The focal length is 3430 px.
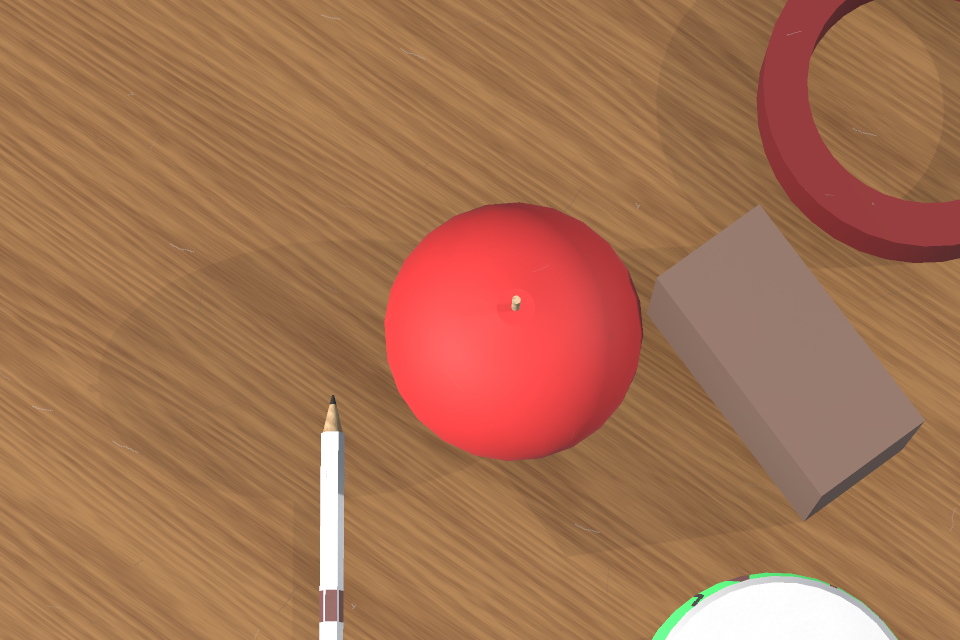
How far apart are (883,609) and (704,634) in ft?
0.524

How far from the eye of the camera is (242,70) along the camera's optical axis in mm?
1108

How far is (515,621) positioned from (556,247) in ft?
0.410

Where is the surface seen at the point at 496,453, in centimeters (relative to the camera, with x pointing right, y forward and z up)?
(0.5, 104.1, -4.1)

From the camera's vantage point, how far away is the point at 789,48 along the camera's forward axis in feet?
3.562

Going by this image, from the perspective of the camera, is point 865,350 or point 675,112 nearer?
point 865,350

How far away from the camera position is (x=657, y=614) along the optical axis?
3.522 feet

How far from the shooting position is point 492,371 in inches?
40.08

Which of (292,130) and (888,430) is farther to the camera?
(292,130)

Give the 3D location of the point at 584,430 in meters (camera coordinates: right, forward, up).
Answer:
(0.032, 1.040, -0.034)

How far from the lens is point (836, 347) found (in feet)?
3.399

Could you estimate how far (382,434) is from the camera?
3.557ft

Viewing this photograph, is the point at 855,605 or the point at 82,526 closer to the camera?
the point at 855,605

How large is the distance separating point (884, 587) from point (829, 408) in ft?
0.246

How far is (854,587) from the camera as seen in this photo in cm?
107.6

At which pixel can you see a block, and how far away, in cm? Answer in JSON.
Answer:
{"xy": [782, 362], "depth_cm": 103.5}

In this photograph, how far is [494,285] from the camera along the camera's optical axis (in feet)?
3.347

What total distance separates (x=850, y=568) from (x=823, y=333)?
0.279 ft
